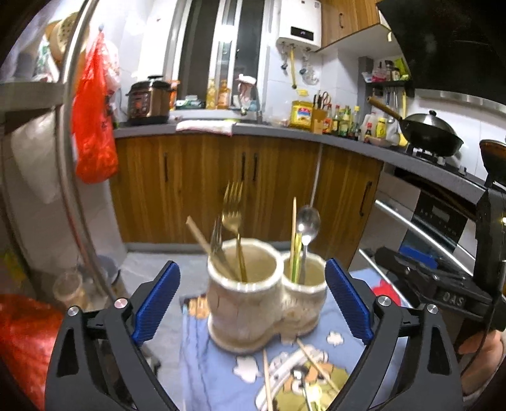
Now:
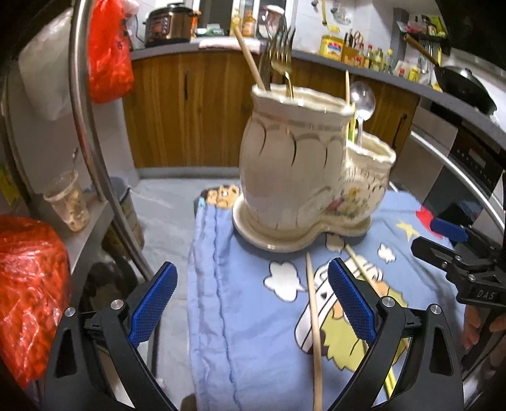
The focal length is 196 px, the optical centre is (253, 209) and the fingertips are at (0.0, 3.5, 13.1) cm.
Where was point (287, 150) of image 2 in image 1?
[233, 309]
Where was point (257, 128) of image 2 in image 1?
[214, 292]
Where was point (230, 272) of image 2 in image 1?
[209, 365]
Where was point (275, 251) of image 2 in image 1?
[239, 352]
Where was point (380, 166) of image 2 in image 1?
[312, 295]
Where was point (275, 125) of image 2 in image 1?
[224, 295]
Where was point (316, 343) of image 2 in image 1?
[270, 407]
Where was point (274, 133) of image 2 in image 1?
[224, 299]
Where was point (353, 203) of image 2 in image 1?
[294, 318]
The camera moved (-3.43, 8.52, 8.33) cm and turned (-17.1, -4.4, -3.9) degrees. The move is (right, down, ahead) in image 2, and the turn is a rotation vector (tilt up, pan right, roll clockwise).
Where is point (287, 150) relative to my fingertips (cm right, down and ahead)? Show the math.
Same point in image 1: (233, 309)
Lens distortion: too large to triangulate
Depth by eye ≈ 12.6 cm
Right of the camera ≈ 2.3 cm
Down from the camera ≈ -3.9 cm
Offset = (right, down, depth) − fingertips = (2.3, -3.9, 12.6) − (0.0, 3.5, 13.1) = (2.3, -7.4, -0.5) cm
Would the fingertips close on that exact spot? no
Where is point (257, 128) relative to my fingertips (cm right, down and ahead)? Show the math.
Same point in image 1: (214, 292)
Lens distortion: too large to triangulate
Depth by eye ≈ 13.4 cm
Right of the camera ≈ 0.3 cm
Down from the camera ≈ -5.9 cm
Offset = (right, down, depth) − fingertips = (0.3, -5.9, 13.4) − (0.0, 3.5, 13.1) = (0.3, -9.4, 0.3) cm
Would the fingertips close on that exact spot? no
